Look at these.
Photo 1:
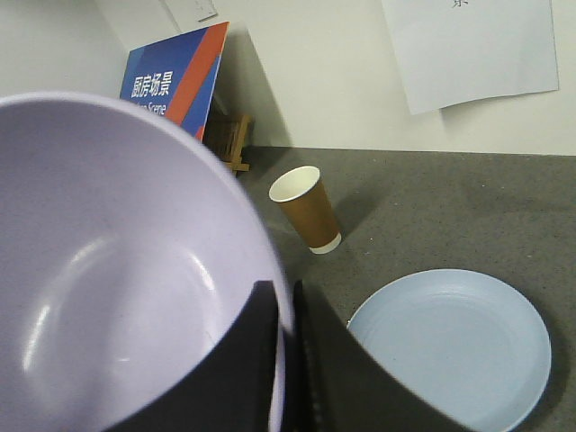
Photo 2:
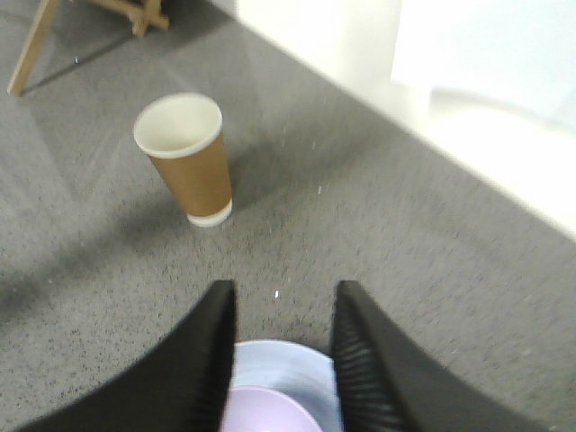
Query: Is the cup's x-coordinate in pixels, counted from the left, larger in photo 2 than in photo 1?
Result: No
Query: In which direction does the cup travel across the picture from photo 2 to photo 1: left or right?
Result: Right
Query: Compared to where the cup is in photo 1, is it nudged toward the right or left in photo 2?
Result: Left
